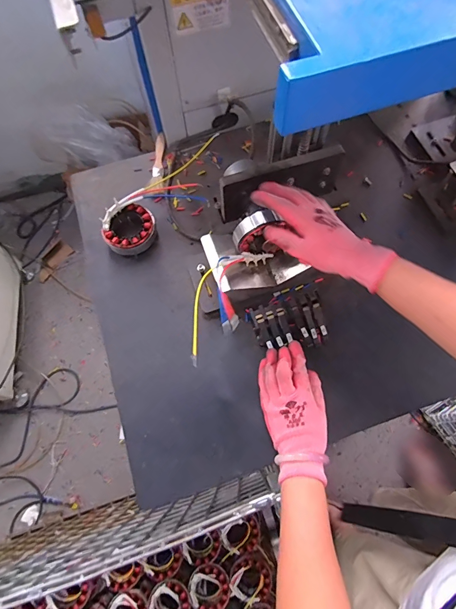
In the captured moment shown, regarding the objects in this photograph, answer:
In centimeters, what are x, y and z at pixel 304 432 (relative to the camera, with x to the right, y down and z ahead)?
(9.9, 16.6, 46.2)

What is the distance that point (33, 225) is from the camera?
1573 millimetres

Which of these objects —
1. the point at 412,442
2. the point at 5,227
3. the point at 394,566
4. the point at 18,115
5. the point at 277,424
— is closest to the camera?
the point at 277,424

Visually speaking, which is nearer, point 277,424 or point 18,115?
point 277,424

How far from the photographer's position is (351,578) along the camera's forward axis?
1.939ft

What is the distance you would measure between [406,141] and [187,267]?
0.490 meters

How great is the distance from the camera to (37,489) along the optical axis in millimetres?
1227

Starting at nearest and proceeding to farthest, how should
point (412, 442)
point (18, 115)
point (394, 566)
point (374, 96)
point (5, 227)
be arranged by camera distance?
point (374, 96) < point (394, 566) < point (412, 442) < point (18, 115) < point (5, 227)

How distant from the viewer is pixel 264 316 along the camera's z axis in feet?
1.758

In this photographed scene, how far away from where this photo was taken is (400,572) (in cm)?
50.8

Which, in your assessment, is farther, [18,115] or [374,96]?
[18,115]

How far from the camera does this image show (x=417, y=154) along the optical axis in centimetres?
67.3

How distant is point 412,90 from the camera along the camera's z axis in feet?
0.952

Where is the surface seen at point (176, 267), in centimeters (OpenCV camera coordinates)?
(-8.8, -6.2, 60.6)

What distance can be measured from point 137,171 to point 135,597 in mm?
885

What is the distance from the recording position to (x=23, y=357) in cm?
134.2

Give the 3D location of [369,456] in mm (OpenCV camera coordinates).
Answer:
(488, 522, 1230)

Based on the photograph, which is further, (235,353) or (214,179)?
(214,179)

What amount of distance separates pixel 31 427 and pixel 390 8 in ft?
4.799

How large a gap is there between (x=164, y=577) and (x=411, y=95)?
3.078 ft

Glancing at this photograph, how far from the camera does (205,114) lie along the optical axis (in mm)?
667

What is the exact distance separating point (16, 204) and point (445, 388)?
5.865 feet

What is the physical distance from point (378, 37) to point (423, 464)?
4.271ft
